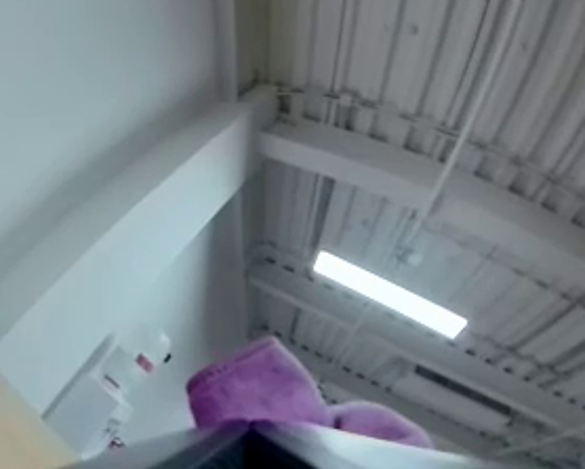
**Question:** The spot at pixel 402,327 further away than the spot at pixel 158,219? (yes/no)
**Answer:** Yes

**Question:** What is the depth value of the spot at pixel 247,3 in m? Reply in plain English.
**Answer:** In this image, the depth of the spot at pixel 247,3 is roughly 1.54 m.

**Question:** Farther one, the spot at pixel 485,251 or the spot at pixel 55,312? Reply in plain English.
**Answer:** Of the spot at pixel 485,251 and the spot at pixel 55,312, the camera is farther from the spot at pixel 485,251.

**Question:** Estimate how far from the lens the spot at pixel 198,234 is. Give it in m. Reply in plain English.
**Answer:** The spot at pixel 198,234 appears at a camera distance of 2.32 m.

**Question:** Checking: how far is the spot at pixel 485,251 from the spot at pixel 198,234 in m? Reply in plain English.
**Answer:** The distance separating the spot at pixel 485,251 and the spot at pixel 198,234 is roughly 2.11 m.

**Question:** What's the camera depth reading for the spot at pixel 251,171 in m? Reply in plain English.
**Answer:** Looking through the camera, the spot at pixel 251,171 is about 2.17 m away.

